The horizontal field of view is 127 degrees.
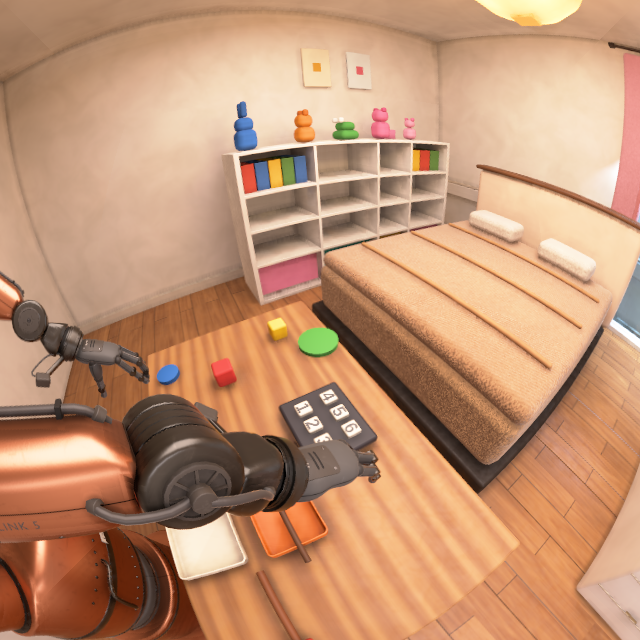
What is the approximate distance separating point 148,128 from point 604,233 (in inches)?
145.64

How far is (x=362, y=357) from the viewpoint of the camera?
5.265 ft

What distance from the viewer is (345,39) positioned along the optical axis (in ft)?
6.36

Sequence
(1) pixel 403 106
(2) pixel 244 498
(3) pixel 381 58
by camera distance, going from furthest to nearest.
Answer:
(1) pixel 403 106, (3) pixel 381 58, (2) pixel 244 498

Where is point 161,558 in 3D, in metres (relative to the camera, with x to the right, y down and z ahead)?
(-0.454, 0.683, 0.535)

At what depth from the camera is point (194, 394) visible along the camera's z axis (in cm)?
72.4

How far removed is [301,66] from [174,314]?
8.701 ft

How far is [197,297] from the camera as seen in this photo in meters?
2.62

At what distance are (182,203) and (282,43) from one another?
180.7 cm

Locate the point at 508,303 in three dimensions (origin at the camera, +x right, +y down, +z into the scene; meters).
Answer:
(0.953, -0.083, 1.243)

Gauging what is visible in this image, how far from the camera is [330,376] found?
0.76m

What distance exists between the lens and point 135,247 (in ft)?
7.30

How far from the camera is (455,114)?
2672 millimetres

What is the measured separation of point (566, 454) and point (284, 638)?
5.421ft

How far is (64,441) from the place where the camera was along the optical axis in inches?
3.62

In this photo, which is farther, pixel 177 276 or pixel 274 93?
pixel 177 276

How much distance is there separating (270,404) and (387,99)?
3373 mm

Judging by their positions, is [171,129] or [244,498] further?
[171,129]

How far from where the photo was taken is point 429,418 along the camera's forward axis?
4.051 feet

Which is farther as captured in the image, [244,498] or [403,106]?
[403,106]

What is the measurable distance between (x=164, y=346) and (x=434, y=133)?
12.896ft

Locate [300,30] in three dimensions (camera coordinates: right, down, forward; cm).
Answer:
(-18.4, -273.6, 173.8)

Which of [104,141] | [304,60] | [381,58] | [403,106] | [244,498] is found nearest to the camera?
[244,498]
